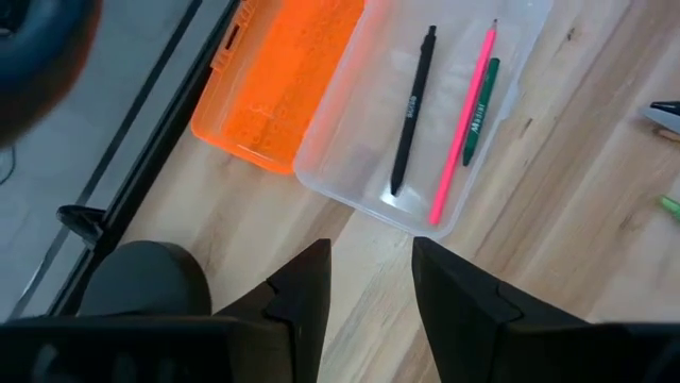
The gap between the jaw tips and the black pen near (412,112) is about 0.195 m.
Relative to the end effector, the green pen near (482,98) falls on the right.
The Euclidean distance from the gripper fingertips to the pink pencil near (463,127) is 0.190 m.
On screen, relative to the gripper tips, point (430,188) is higher.
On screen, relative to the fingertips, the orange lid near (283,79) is higher.
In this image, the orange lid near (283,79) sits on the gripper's left.
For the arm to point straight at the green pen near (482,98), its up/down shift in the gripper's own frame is 0.036 m up.
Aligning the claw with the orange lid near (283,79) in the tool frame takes 0.071 m left and 0.047 m up.
